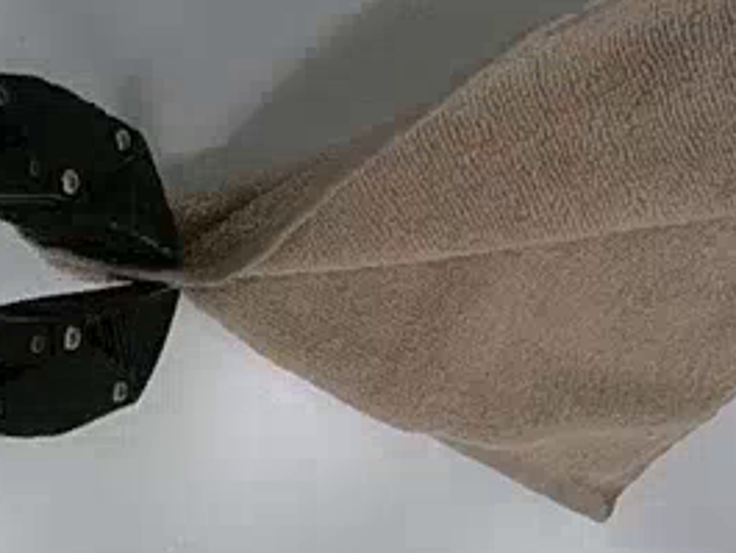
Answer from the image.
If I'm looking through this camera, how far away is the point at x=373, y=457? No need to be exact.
The depth is 11 in.
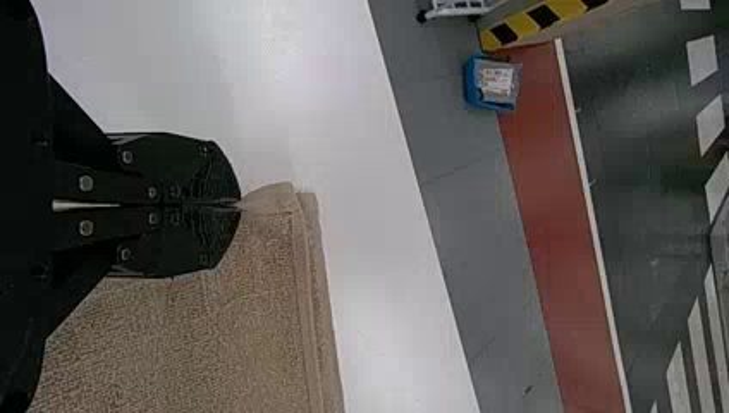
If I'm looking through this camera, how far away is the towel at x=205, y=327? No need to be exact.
The depth is 9 in.
